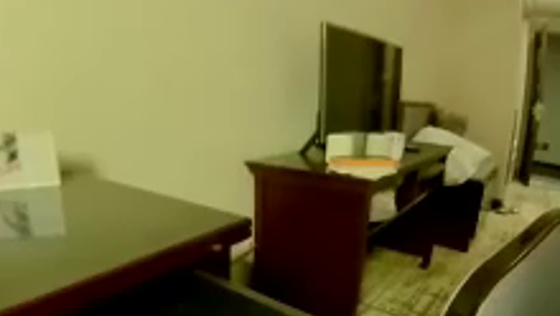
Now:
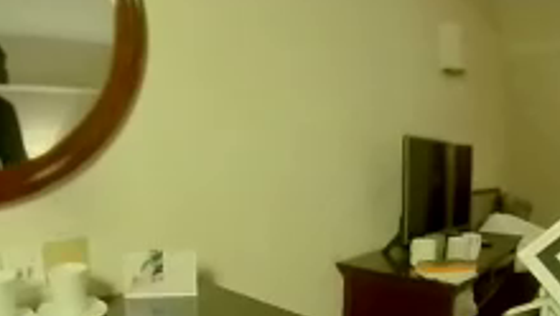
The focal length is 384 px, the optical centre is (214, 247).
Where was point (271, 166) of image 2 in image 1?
[160, 46]
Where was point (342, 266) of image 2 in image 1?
[252, 165]
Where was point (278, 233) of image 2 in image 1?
[172, 123]
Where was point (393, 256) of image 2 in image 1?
[309, 156]
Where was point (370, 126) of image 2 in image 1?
[287, 19]
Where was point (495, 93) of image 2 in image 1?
[433, 4]
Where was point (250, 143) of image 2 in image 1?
[133, 19]
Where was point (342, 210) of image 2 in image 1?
[251, 103]
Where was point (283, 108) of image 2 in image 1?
out of view
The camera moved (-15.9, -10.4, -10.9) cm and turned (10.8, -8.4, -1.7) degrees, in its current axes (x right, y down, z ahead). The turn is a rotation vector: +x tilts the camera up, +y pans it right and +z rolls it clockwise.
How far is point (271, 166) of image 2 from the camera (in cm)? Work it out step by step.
Match in image 1: (160, 46)
Lens distortion: too large to triangulate
Depth by eye ≈ 118.5 cm
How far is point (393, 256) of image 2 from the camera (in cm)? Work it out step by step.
Match in image 1: (309, 156)
Lens distortion: too large to triangulate
Depth by eye ≈ 146.3 cm
